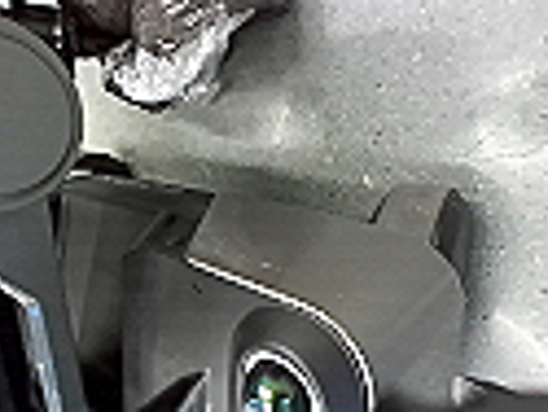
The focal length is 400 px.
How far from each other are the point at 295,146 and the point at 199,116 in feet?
0.586

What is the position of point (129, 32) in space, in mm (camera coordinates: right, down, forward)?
(-174, -209, 480)

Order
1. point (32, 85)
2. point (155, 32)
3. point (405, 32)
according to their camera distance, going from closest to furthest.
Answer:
point (32, 85) → point (405, 32) → point (155, 32)

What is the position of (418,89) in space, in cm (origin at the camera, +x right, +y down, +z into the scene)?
(15.2, -12.2, 41.3)

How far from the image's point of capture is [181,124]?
0.635m

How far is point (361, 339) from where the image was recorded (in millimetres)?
218

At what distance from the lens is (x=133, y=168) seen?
0.739 meters

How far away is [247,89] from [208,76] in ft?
0.234

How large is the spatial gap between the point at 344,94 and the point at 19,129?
0.342m

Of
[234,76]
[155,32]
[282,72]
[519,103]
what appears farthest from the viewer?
[234,76]

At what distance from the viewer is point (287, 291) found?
0.245 meters

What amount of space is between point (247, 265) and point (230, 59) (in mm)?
367

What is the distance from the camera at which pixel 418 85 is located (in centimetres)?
41.2

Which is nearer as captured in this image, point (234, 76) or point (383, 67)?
point (383, 67)

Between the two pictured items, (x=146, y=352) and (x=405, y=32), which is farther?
(x=405, y=32)

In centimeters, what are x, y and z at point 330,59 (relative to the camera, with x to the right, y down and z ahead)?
(6.7, -17.2, 46.1)

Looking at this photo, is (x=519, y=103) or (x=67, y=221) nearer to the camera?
(x=519, y=103)

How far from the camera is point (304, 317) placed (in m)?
0.233

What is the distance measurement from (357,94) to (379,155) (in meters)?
0.075

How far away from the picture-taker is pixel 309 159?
1.679 ft

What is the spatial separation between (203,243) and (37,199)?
0.384 ft

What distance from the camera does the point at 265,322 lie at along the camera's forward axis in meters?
0.245

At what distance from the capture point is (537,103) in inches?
14.02
